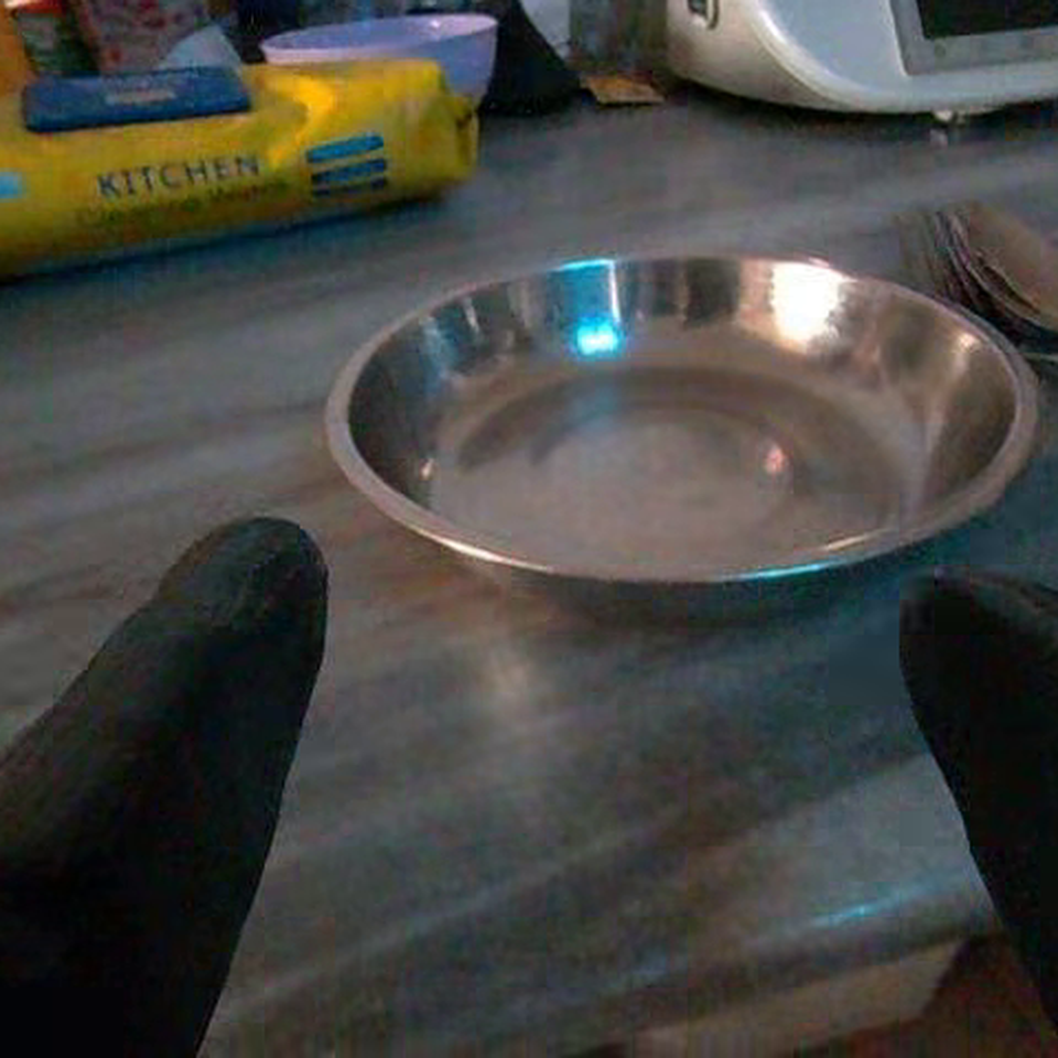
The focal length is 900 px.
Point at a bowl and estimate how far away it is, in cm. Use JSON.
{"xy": [691, 435], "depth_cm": 23.3}
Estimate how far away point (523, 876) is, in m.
0.140
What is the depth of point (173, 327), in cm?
32.4
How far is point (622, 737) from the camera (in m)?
0.159
